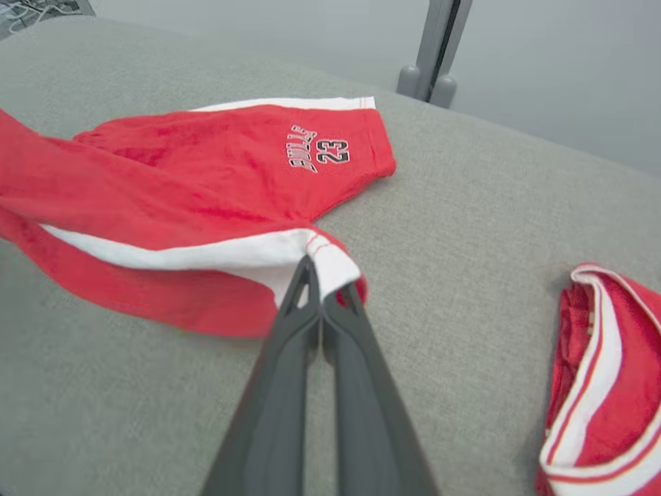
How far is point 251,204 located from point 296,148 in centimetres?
8.2

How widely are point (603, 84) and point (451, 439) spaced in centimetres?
59.1

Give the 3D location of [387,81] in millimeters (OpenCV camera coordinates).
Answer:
(116, -337, 675)

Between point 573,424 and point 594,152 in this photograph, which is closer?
point 573,424

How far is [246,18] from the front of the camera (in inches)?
28.29

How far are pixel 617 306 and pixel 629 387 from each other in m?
0.054

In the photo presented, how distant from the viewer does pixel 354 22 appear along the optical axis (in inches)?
24.32

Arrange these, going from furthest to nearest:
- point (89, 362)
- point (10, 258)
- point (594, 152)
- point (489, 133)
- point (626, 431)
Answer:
point (594, 152) > point (489, 133) > point (10, 258) > point (89, 362) > point (626, 431)

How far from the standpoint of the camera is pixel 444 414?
218mm

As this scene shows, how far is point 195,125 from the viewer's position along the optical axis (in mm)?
327

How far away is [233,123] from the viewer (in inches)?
13.13

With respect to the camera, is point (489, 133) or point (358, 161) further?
point (489, 133)

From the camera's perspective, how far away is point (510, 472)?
204 millimetres

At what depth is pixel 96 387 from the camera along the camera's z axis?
228 millimetres

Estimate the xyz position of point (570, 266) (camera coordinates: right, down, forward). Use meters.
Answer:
(0.198, 0.015, 0.276)

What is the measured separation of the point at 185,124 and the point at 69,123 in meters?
0.150

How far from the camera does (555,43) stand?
0.501 m
